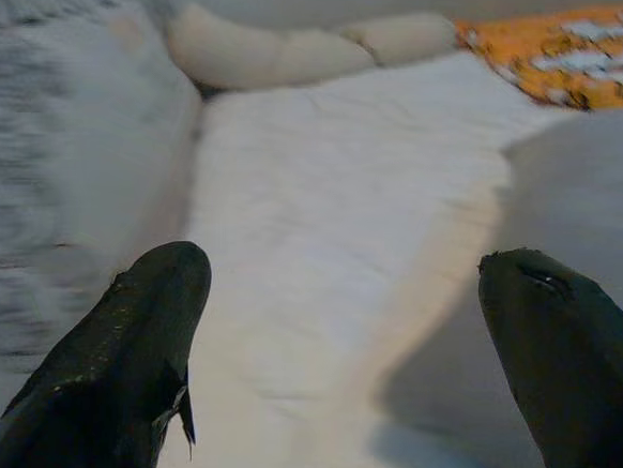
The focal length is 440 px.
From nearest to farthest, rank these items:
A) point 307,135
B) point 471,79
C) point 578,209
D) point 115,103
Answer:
1. point 578,209
2. point 115,103
3. point 307,135
4. point 471,79

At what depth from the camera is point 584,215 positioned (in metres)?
0.283

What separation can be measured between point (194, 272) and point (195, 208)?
0.526m

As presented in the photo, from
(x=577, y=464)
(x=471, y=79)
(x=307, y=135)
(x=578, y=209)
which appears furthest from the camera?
(x=471, y=79)

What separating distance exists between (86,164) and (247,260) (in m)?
0.189

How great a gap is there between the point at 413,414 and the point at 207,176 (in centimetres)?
49.4

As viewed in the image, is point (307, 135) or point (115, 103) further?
point (307, 135)

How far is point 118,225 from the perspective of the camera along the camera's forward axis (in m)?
0.391

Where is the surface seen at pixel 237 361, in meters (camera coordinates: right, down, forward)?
(-0.064, 0.110, 0.376)

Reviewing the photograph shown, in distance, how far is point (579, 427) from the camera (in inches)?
2.71

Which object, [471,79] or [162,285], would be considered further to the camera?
[471,79]

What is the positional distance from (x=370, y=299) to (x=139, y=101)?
1.283 ft

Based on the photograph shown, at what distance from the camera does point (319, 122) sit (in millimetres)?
838

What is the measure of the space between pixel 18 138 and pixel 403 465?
360 millimetres

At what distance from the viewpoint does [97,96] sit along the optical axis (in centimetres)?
46.5

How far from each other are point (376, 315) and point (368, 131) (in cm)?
47.2

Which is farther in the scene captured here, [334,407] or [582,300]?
[334,407]

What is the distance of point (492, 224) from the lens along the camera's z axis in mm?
498

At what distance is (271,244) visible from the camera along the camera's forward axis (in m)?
0.512

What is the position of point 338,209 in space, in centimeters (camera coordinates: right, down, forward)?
(3.5, -3.0, 55.7)

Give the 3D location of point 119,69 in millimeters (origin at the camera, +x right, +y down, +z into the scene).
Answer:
(-242, -208, 550)

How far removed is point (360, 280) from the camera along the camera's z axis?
43.7 centimetres

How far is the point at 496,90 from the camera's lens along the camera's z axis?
872mm
